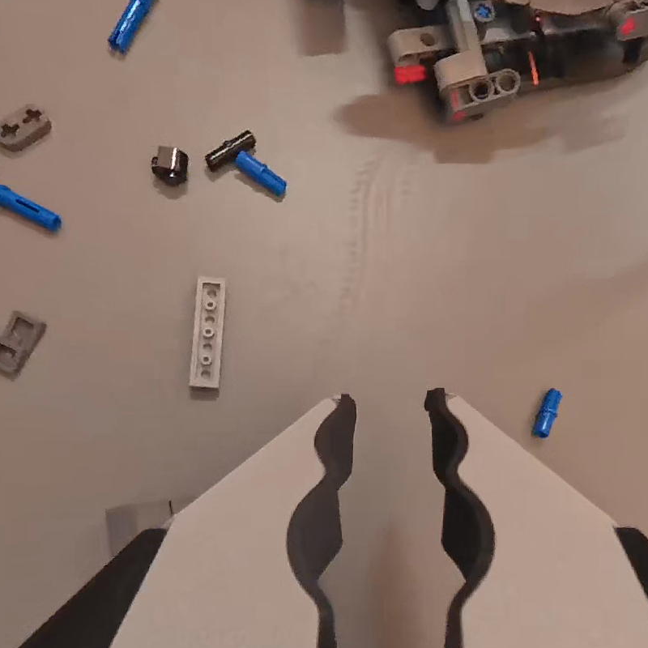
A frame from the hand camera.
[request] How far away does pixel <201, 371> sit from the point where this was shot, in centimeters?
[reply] 19.2 cm
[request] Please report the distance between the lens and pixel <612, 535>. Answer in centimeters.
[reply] 8.5 cm
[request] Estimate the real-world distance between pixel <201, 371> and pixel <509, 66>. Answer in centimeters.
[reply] 14.0 cm
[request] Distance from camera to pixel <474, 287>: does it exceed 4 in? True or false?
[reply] True
